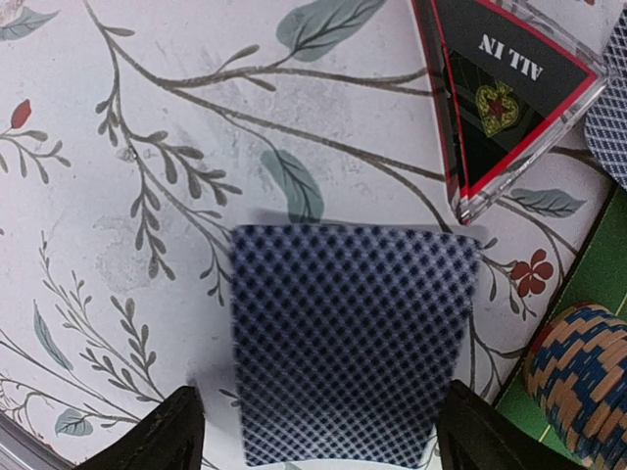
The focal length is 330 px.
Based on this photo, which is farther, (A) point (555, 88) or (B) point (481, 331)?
(B) point (481, 331)

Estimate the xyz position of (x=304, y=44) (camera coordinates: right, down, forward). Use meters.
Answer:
(-0.003, -0.044, 0.070)

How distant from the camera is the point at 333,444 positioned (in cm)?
9.5

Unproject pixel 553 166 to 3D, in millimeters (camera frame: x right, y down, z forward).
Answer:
(66, -18, 76)

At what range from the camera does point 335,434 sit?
9.3 cm

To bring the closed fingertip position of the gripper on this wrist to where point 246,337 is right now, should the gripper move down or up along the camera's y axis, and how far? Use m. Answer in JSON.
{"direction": "up", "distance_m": 0.025}

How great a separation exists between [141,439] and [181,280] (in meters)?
0.043

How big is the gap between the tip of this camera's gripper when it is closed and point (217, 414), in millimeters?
34

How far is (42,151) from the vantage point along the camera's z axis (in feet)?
0.244

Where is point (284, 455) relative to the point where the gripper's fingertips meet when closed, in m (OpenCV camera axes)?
(-0.012, 0.025, 0.004)

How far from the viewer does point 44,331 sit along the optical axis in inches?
3.51

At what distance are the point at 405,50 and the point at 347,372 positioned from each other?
0.276 feet

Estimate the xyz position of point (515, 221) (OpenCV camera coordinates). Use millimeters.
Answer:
(55, -3, 80)

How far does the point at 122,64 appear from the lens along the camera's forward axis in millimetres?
70

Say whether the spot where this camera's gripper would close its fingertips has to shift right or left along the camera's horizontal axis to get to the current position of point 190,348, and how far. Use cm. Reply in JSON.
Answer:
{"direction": "left", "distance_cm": 3.8}

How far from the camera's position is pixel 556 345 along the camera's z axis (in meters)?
0.077

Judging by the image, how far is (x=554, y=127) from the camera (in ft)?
0.226

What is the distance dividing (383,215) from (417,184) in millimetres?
11

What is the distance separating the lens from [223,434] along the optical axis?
0.098 m

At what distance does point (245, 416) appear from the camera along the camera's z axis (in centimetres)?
9.3

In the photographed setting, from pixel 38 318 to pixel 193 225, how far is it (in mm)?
76

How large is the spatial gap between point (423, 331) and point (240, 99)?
0.074 metres
